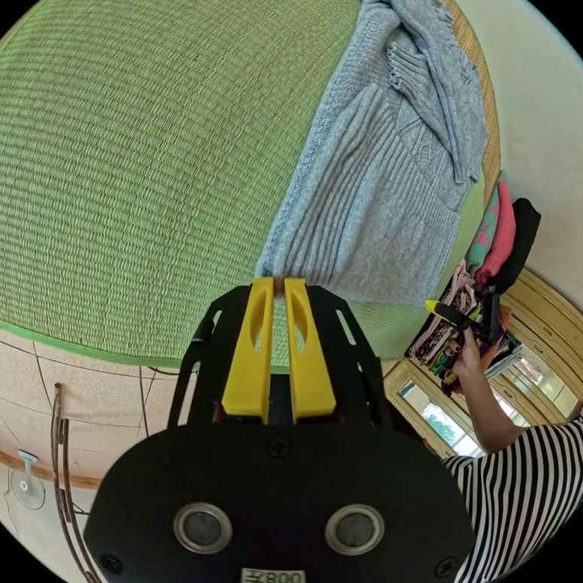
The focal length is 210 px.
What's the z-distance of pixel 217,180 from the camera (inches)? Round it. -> 5 inches
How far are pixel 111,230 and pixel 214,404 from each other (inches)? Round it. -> 4 inches
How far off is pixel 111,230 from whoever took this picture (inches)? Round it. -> 4 inches
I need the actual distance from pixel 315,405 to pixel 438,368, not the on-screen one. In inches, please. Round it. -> 27 inches
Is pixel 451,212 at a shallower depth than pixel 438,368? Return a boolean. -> True
